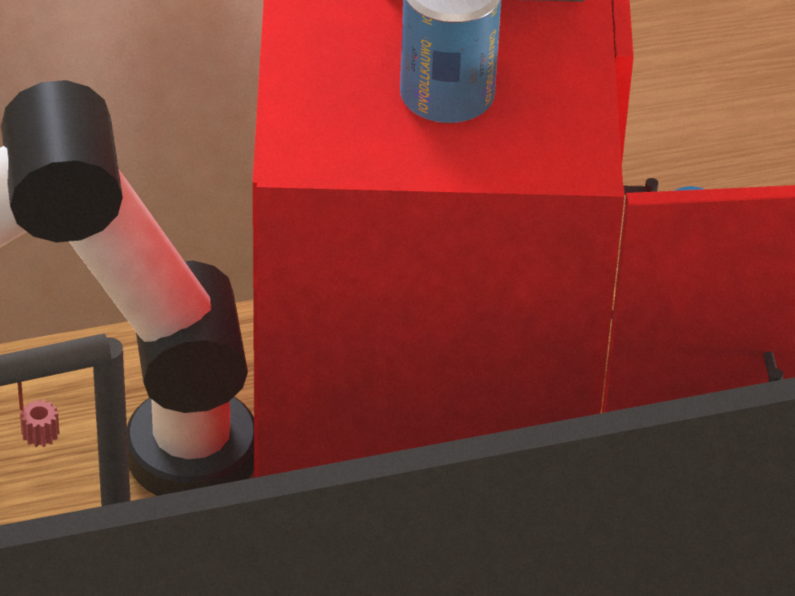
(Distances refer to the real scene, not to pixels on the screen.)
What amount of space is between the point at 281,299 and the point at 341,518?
33.2cm

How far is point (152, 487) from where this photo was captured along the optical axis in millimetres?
2760

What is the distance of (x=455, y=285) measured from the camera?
240.8cm

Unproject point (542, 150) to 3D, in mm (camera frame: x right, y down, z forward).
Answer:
(112, -113, 2374)

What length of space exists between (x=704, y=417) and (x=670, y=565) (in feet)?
0.518

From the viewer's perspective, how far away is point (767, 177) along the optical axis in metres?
4.050

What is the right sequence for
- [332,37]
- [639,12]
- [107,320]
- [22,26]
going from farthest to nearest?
[639,12] → [107,320] → [22,26] → [332,37]

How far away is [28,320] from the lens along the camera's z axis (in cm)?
339.5

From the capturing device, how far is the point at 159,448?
9.064 ft

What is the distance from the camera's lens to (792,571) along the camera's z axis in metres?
2.314

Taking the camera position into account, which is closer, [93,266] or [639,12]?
[93,266]

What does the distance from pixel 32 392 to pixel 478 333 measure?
0.576 metres

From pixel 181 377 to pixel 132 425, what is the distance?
5.59 inches

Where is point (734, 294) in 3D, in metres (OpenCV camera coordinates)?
(0.263, -0.003, 2.414)

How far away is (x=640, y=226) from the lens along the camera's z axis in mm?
2351

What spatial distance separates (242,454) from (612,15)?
1.812 feet

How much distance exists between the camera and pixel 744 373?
248.0cm

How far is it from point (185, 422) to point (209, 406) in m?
0.043

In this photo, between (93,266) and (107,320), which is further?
(107,320)

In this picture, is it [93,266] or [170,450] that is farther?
[170,450]

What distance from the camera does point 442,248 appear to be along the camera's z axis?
7.806 feet

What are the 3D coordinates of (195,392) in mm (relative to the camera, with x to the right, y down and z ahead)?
(-175, 82, 2673)

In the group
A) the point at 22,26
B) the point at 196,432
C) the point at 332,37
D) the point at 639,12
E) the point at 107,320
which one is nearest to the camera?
the point at 332,37
